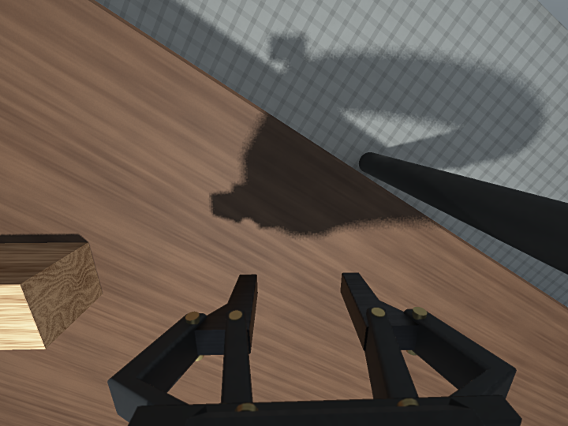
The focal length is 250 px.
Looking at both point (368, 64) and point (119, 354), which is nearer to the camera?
point (119, 354)

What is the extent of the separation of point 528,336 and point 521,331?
0.034 feet

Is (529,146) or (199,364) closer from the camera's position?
(199,364)

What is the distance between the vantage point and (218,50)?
948 mm

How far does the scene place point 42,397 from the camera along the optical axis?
0.772ft

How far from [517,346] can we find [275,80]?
102.7 cm

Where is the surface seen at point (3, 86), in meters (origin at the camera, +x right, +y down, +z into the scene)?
(-0.170, -0.077, 0.151)

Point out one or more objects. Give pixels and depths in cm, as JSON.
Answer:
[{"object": "block", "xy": [43, 291], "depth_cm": 15.0}]

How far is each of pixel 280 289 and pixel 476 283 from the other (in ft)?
0.538

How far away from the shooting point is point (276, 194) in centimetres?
17.8

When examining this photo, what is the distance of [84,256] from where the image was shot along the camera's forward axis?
181mm

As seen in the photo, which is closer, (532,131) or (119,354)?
(119,354)

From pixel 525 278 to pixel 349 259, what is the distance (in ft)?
5.578

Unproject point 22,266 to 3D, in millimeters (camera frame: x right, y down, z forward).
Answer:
(-161, 33, 153)

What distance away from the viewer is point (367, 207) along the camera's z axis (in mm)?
184

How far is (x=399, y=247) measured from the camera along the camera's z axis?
19.5 cm

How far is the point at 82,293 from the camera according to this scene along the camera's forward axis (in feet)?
0.589

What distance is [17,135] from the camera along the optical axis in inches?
6.31
